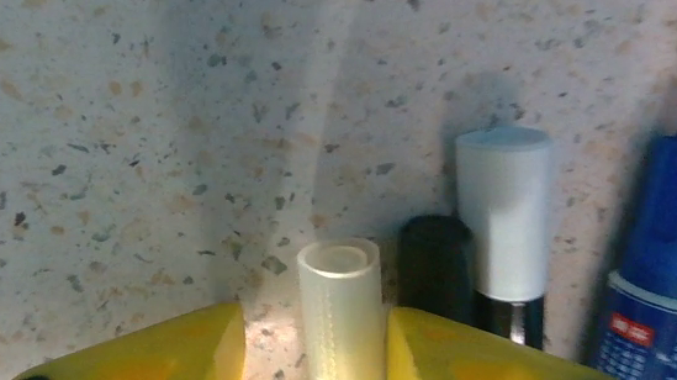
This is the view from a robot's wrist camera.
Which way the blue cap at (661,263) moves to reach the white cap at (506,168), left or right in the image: left.
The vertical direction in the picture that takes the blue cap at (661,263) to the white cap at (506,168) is up.
